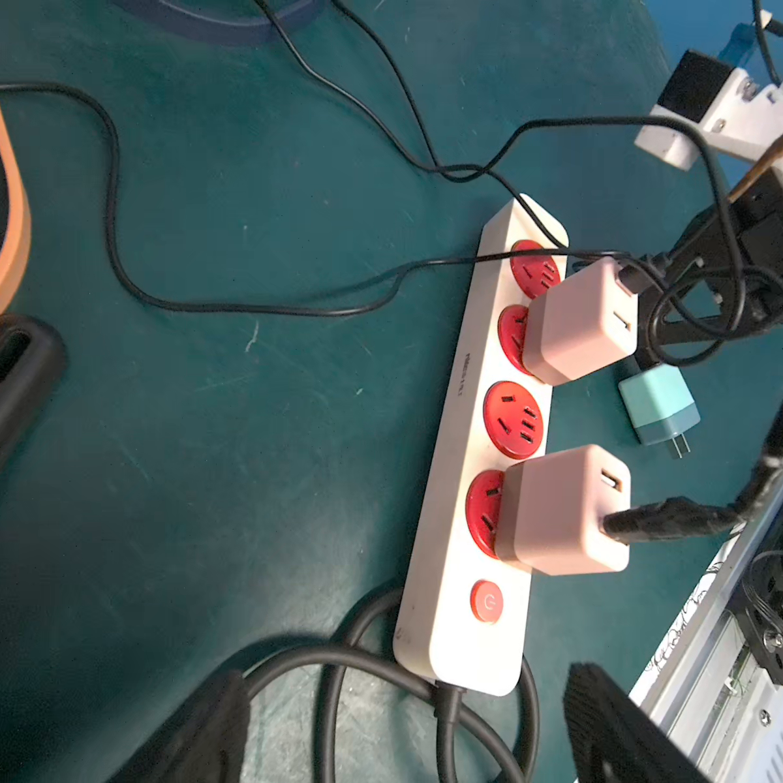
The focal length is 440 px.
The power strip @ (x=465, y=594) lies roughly eighty-three millimetres from the fingertips.
